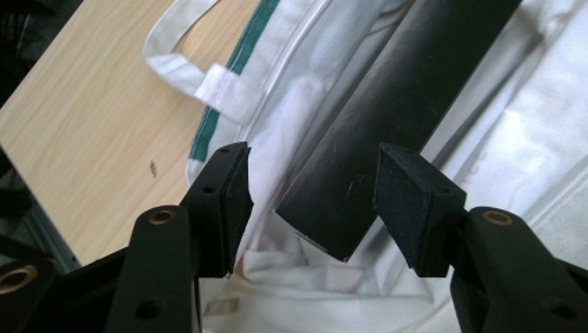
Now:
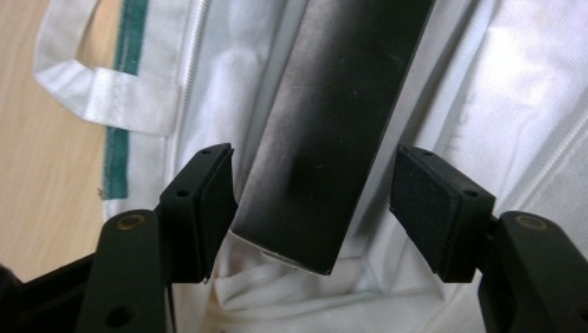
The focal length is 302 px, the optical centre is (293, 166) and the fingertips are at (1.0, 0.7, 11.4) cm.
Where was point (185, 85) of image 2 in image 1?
[267, 92]
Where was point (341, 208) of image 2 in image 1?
[368, 211]
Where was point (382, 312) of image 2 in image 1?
[378, 308]
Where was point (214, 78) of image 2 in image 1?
[288, 94]
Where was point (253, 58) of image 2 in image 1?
[320, 88]
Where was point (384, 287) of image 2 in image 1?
[383, 292]
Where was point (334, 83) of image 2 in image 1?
[384, 118]
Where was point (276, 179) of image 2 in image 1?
[322, 177]
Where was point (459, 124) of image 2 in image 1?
[470, 173]
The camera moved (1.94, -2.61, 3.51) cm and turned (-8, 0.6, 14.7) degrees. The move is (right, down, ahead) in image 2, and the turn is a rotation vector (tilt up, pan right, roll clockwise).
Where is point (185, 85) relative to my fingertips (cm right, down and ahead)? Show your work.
Same point in image 1: (267, 92)
Lens distortion: small
Without the rotation = (267, 92) rotated by (8, -0.6, -14.7) degrees = (238, 56)
Disparity in x = 238 − 185 = 53 px
Pixels from centre = 238 − 293 = -55 px
Depth = (focal length × move right − pixels from centre × move ahead) / disparity = (302 × 1.94 − (-55) × 3.51) / 53 = (585.88 − (-193.05)) / 53 = 778.93 / 53 = 14.7 cm
Right of the camera = (x − centre x) × depth / focal length = (185 − 293) × 14.7 / 302 = -5.3 cm
Down from the camera = (y − centre y) × depth / focal length = (85 − 166) × 14.7 / 302 = -3.9 cm
Offset = (right, down, depth) − fingertips = (-5.3, -3.9, 14.7) − (1.0, 0.7, 11.4) = (-6.3, -4.6, 3.3) cm
Is that point where the fingertips would close? no
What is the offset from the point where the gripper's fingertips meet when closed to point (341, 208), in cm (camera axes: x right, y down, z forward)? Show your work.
Same point in image 1: (368, 211)
Lens distortion: small
Without the rotation = (368, 211) rotated by (8, -0.6, -14.7) degrees = (368, 149)
Disparity in y = 149 − 208 = -59 px
Pixels from centre = 149 − 166 = -17 px
Depth = (focal length × move down − pixels from centre × move ahead) / disparity = (302 × (-2.61) − (-17) × 3.51) / (-59) = (-788.22 − (-59.67)) / (-59) = -728.55 / (-59) = 12.3 cm
Right of the camera = (x − centre x) × depth / focal length = (341 − 293) × 12.3 / 302 = 2.0 cm
Down from the camera = (y − centre y) × depth / focal length = (208 − 166) × 12.3 / 302 = 1.7 cm
Offset = (right, down, depth) − fingertips = (2.0, 1.7, 12.3) − (1.0, 0.7, 11.4) = (1.0, 1.0, 0.9) cm
Is that point where the fingertips would close? maybe
